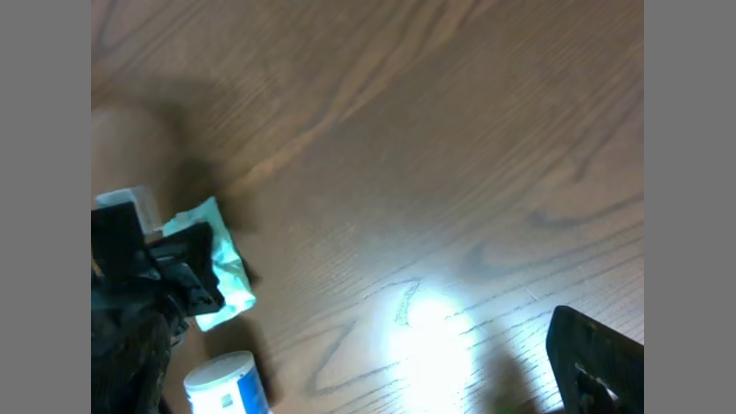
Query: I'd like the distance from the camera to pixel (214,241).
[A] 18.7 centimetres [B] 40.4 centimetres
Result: B
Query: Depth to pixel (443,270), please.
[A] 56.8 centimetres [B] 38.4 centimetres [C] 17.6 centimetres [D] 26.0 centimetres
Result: B
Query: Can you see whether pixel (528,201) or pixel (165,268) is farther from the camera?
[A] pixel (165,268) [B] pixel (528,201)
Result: B
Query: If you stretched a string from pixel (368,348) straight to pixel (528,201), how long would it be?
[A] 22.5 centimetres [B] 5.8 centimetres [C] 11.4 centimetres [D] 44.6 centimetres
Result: A
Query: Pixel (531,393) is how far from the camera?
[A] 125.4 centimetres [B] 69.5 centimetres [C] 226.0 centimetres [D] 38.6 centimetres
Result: D
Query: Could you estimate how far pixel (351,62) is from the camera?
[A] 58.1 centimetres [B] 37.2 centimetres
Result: B
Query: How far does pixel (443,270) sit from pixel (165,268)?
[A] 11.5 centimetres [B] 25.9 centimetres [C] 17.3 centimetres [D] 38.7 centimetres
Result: B
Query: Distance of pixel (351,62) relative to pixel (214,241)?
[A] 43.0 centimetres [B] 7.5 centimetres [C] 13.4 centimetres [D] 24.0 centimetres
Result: D
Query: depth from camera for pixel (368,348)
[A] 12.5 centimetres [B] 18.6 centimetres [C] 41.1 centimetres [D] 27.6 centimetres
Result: C
